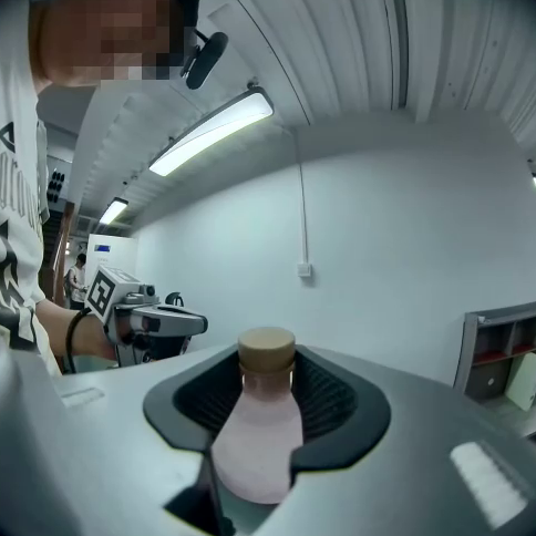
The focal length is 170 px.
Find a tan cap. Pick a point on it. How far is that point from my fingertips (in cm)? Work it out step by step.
Where the fingertips would meet: at (257, 344), depth ≈ 10.7 cm
Tan cap: at (267, 351), depth ≈ 8.2 cm
Ahead = object depth - fingertip depth = 8.2 - 10.7 = -2.5 cm
Right of the fingertips ≈ 0.7 cm
Down from the fingertips ≈ -0.8 cm
Distance = √(ahead² + right² + down²) = √((-2.5)² + 0.7² + (-0.8)²) = 2.7 cm
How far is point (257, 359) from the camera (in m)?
0.082
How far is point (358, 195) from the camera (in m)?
1.004
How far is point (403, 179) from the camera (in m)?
0.858
